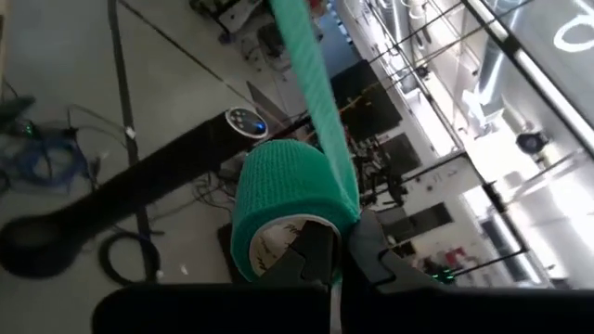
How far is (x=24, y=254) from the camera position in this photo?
108.3cm

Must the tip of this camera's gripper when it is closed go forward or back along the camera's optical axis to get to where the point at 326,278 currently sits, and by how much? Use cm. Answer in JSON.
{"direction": "back", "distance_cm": 5.0}

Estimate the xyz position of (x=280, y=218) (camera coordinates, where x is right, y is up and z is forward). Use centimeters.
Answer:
(-0.5, -1.5, 8.9)

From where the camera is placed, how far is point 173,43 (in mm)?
2870

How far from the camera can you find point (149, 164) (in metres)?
0.971

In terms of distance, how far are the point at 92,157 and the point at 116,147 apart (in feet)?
0.592

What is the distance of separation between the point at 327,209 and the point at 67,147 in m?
1.807

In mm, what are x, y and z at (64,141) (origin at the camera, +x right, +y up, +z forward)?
(-1164, 136, 1469)

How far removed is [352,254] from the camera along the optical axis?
0.072 metres

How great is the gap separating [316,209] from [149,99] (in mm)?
2433

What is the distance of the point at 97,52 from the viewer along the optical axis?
1962mm

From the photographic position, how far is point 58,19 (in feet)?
5.919

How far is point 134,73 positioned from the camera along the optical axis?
7.086 ft

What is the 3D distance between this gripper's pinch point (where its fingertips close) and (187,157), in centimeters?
88.0

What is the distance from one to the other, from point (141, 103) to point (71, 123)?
58.9 centimetres

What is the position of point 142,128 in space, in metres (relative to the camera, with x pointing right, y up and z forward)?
(-1.045, 0.269, 1.987)

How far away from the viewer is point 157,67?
2.470 meters

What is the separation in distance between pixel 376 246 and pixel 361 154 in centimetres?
364.5

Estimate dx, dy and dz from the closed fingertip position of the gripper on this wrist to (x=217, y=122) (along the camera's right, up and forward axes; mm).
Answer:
(-246, 154, 757)

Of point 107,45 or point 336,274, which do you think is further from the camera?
point 107,45

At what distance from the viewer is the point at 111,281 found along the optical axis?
132.5 cm

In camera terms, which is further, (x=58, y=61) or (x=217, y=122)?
(x=58, y=61)

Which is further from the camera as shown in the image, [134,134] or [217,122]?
[134,134]

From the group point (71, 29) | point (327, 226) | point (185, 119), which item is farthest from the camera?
point (185, 119)

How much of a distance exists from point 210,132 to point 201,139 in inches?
1.46

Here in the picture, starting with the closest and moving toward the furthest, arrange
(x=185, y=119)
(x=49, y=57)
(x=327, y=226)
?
(x=327, y=226), (x=49, y=57), (x=185, y=119)
